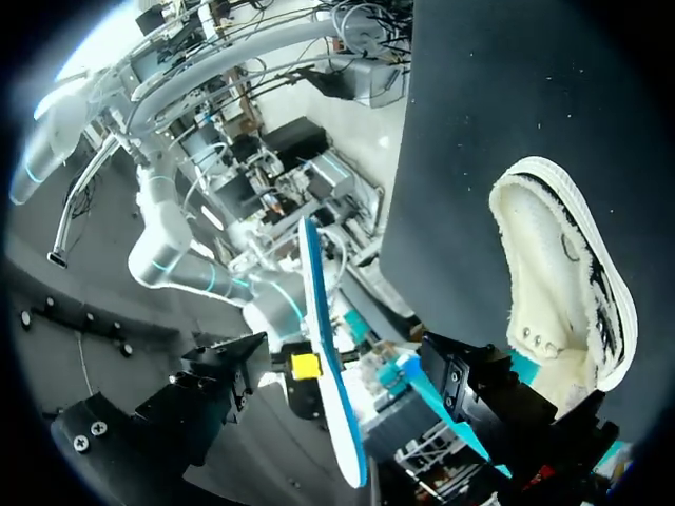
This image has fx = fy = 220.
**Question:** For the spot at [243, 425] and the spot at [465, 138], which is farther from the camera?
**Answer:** spot at [243, 425]

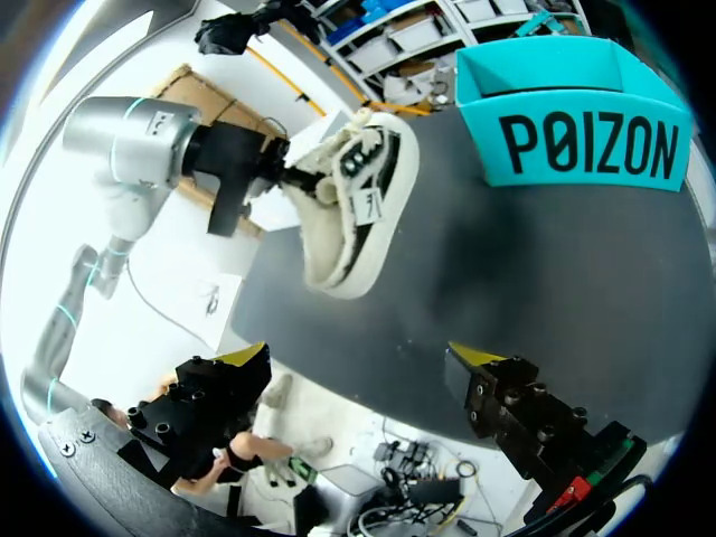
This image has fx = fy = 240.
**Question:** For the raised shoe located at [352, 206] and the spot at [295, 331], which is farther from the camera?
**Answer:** spot at [295, 331]

